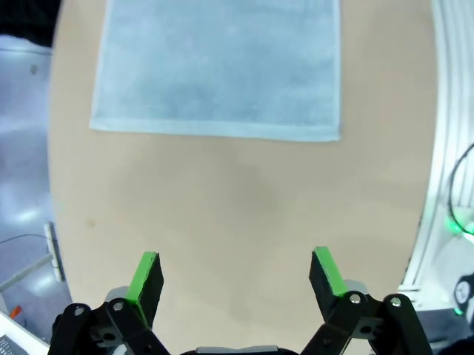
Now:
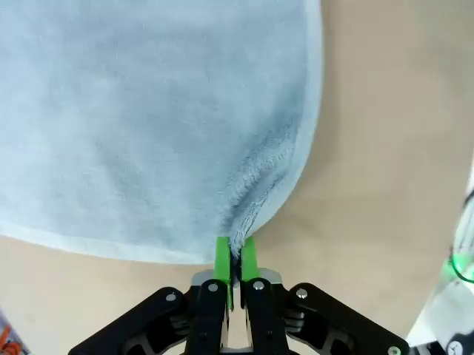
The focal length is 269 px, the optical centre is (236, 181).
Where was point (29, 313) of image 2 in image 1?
[96, 213]
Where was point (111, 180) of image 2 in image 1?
[224, 80]
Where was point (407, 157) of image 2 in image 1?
[390, 80]
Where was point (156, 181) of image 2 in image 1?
[253, 81]
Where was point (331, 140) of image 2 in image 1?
[347, 66]
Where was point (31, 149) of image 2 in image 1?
[167, 61]
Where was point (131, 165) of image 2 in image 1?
[240, 72]
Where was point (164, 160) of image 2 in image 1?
[260, 70]
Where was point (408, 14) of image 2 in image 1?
[386, 10]
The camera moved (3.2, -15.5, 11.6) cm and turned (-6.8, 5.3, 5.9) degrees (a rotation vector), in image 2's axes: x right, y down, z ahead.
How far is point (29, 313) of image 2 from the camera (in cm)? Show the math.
Same point in image 1: (96, 213)
Lens distortion: too large to triangulate
Estimated depth: about 26.5 cm
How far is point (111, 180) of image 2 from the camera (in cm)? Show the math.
Same point in image 1: (224, 80)
Lens distortion: too large to triangulate
Estimated depth: about 17.6 cm
